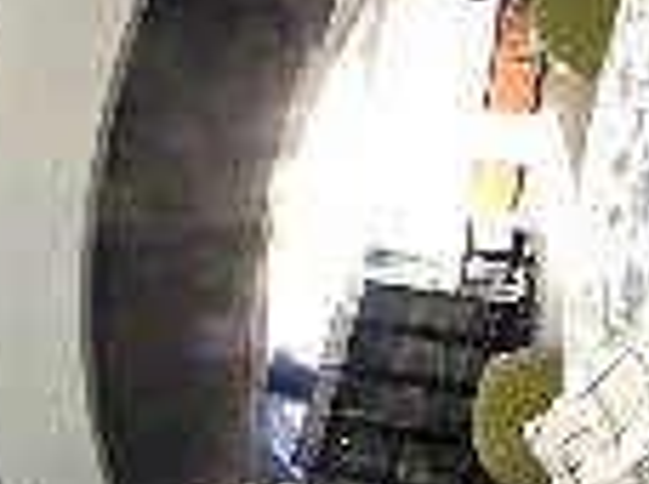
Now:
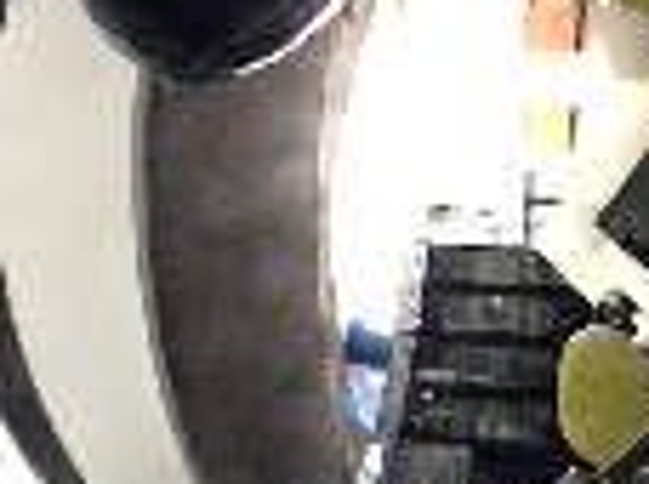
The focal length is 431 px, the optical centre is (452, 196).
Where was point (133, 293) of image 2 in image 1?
[72, 289]
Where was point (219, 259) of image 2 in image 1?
[160, 264]
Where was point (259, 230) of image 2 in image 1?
[203, 243]
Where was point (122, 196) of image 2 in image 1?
[80, 181]
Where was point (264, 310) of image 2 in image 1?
[197, 320]
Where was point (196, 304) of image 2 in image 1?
[131, 303]
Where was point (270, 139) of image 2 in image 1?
[227, 154]
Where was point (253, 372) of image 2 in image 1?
[176, 383]
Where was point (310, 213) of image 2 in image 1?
[254, 234]
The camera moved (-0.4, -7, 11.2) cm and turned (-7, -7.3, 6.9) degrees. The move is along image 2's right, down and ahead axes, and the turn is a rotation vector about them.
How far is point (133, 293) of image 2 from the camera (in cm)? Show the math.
Match in image 1: (72, 289)
Lens distortion: too large to triangulate
Depth ≈ 150.2 cm
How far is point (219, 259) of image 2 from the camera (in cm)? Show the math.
Match in image 1: (160, 264)
Lens distortion: too large to triangulate
Depth ≈ 200.0 cm
